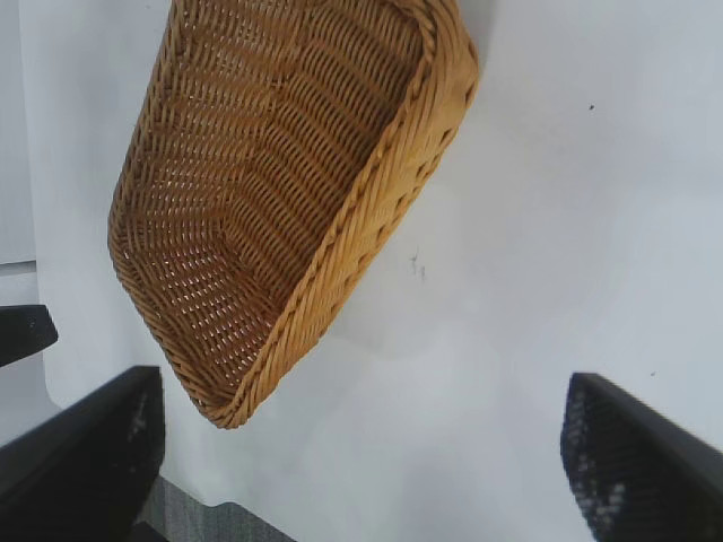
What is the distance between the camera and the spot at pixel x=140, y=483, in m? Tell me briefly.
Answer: Depth: 0.109 m.
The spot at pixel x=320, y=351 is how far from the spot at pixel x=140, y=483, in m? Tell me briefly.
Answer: I get 0.290 m.
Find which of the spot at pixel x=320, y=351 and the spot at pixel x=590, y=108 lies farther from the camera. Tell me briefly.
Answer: The spot at pixel x=320, y=351 is farther.
